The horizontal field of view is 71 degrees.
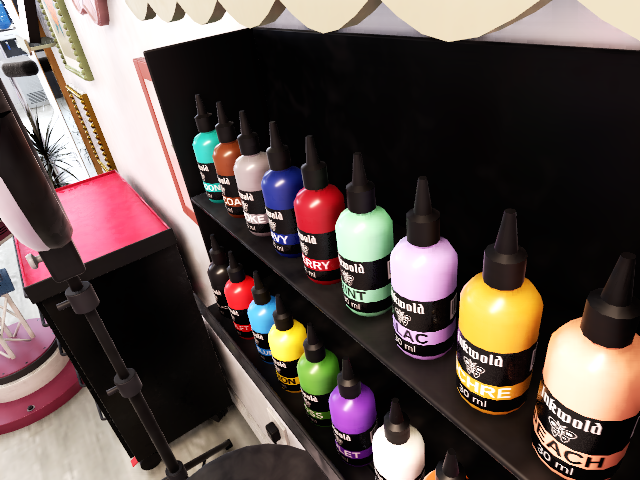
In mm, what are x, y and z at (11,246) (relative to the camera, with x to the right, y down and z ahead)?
(-1933, 41, 2810)

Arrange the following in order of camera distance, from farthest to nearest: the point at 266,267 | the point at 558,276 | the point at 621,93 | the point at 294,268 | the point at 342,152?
the point at 266,267
the point at 342,152
the point at 294,268
the point at 558,276
the point at 621,93

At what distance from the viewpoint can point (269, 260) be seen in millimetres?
343

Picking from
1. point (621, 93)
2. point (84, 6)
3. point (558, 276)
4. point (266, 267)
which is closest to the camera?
point (621, 93)

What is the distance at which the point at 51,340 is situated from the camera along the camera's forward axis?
5.720 feet

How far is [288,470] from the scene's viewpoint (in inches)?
28.07

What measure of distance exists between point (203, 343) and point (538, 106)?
1223 millimetres

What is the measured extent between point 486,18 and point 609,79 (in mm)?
124

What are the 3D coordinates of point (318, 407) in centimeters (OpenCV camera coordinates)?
(-0.1, 13.2, 35.2)

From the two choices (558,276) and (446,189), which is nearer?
(558,276)

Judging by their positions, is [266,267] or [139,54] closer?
[266,267]

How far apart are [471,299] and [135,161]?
128.2 cm

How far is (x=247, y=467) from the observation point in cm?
72.6

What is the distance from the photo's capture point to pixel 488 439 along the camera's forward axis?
0.656ft

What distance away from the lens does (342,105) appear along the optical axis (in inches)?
14.21

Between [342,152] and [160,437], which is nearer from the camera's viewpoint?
[342,152]

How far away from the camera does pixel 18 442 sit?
155.5 centimetres

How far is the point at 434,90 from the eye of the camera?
27.7 cm

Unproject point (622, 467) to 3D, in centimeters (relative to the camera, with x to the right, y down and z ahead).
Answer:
(12.3, 9.3, 18.3)

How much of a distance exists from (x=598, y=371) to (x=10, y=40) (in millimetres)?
7517

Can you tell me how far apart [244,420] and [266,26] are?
137.5cm

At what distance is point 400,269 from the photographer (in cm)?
21.6

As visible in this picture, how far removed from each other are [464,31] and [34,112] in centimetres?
727.0
